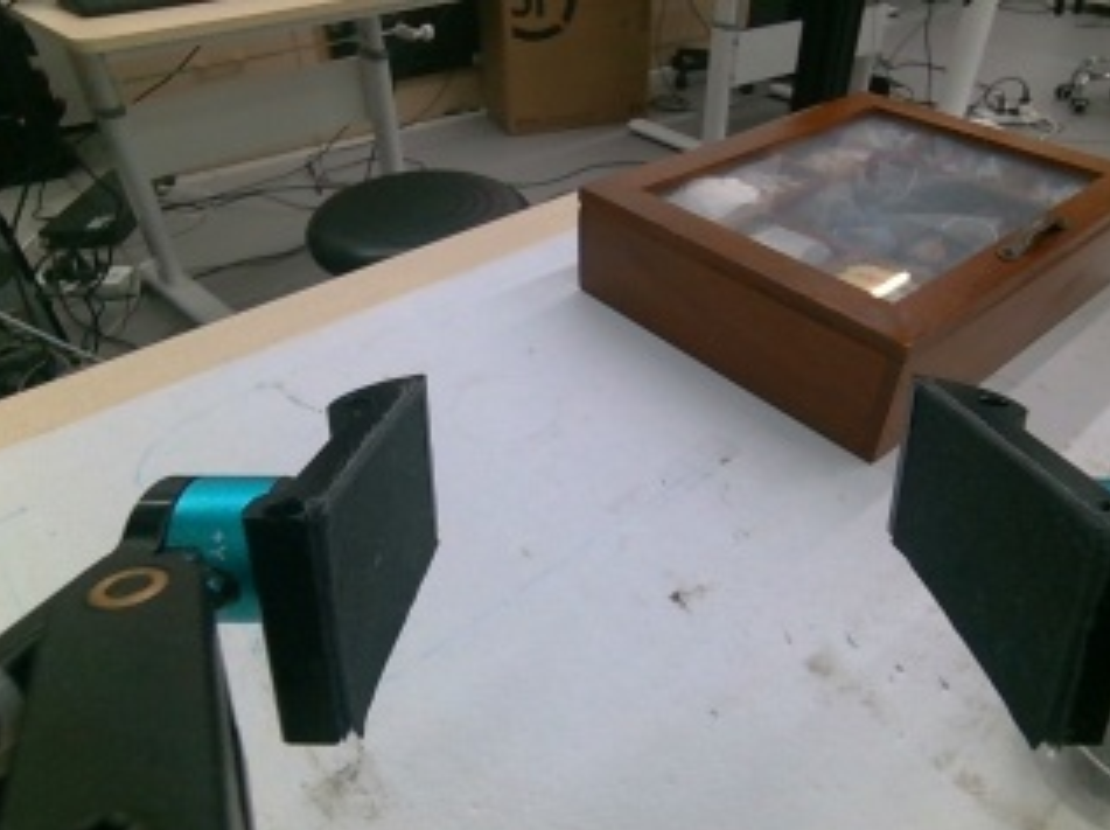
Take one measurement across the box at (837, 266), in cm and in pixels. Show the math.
True size ≈ 24.8 cm
Endpoints: (581, 195), (1050, 326)
Size in the image = √((1050 - 581)² + (326 - 195)²) = 487 px
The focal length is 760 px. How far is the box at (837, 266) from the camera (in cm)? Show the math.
Distance = focal length × true size / size in the image = 760 × 24.8 / 487 = 38.7 cm
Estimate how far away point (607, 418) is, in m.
0.34
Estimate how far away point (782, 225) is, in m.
0.38
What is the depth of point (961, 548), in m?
0.10
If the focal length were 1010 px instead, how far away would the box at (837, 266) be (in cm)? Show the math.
Distance = focal length × true size / size in the image = 1010 × 24.8 / 487 = 51.4 cm
